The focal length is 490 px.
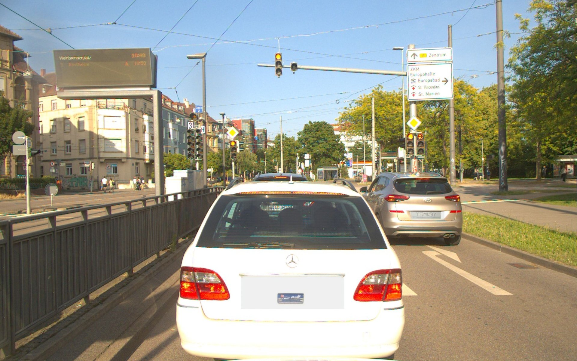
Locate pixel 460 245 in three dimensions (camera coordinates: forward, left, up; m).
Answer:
(10.83, -3.73, -1.44)

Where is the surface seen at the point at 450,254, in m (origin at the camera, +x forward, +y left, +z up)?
(9.87, -3.19, -1.48)

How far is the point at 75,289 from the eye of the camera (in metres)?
4.61

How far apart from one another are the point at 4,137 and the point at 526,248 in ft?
138

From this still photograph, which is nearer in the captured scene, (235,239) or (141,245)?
(235,239)

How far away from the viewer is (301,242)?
3290 millimetres

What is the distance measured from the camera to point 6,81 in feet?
164

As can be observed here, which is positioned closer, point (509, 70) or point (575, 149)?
point (509, 70)

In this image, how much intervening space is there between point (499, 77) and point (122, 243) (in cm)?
2892

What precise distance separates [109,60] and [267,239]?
246 inches

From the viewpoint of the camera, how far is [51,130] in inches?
3047

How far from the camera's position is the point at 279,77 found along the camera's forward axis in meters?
19.1

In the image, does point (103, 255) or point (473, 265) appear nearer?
point (103, 255)

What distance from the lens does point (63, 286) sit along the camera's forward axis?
14.2 feet

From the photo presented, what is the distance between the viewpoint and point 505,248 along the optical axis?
10.3 meters

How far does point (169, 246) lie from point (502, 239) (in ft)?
24.3

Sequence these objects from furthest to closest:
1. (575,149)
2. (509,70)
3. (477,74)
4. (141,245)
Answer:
(575,149) > (477,74) > (509,70) > (141,245)

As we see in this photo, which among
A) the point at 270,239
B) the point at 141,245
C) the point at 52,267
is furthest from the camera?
the point at 141,245

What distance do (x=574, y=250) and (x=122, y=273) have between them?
7.90m

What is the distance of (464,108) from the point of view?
1908 inches

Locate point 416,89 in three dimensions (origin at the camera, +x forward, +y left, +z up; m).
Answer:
(19.02, -4.83, 3.30)

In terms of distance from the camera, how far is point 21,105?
42912mm

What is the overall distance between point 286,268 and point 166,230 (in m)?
5.43
